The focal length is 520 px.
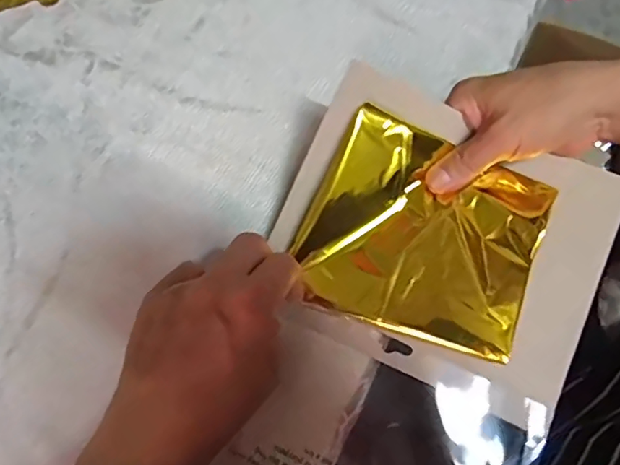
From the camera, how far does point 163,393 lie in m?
0.230

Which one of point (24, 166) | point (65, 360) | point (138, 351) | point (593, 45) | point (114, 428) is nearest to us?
point (114, 428)

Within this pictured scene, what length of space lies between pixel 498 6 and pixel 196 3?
0.245 metres

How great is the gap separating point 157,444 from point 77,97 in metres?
0.298

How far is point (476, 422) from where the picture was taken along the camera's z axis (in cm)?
40.3

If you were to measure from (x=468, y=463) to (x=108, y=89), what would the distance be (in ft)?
1.325

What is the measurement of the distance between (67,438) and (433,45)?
37.0 cm

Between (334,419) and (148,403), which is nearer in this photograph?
(148,403)

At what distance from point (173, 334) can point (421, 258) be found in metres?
0.152

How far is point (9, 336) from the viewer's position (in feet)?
1.130

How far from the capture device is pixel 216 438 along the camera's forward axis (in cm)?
22.4

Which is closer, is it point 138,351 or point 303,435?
point 138,351

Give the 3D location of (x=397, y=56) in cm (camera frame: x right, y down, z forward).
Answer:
(6.7, -13.4, 39.7)

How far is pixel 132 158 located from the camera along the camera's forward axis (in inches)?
15.20

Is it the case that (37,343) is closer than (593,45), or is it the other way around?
(37,343)

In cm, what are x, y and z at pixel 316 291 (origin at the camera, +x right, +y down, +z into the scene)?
(0.4, 3.6, 31.9)

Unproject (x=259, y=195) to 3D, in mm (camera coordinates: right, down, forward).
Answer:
(-36, -26, 368)

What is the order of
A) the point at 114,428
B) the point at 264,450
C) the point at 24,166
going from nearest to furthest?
the point at 114,428 → the point at 264,450 → the point at 24,166

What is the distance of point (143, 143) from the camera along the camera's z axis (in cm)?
39.0

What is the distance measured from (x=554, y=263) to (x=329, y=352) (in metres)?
0.203

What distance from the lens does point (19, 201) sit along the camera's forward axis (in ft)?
1.241

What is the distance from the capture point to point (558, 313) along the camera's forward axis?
40.7cm

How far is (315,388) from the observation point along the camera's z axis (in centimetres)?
31.7
